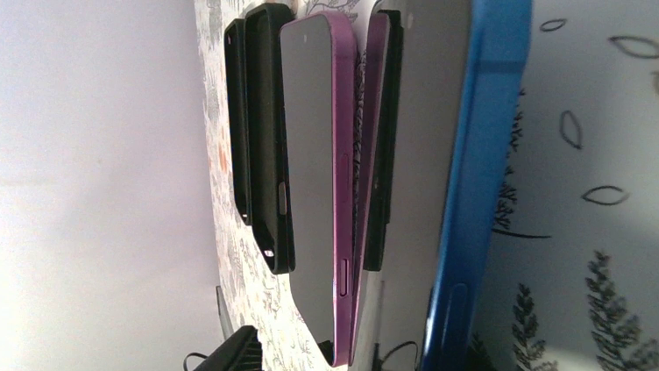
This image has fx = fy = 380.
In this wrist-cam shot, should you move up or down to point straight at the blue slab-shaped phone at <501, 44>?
Up
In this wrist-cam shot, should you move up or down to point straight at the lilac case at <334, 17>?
Up
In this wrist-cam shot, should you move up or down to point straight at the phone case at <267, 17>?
Up
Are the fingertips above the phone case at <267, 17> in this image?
No
